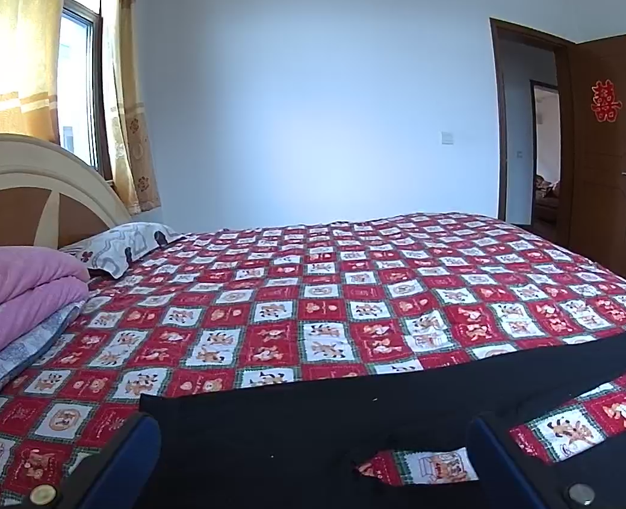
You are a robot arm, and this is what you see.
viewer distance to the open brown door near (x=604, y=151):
2.06 m
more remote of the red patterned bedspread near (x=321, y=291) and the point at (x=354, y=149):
the point at (x=354, y=149)
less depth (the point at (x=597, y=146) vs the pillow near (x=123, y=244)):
the pillow near (x=123, y=244)
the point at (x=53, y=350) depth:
0.59 m
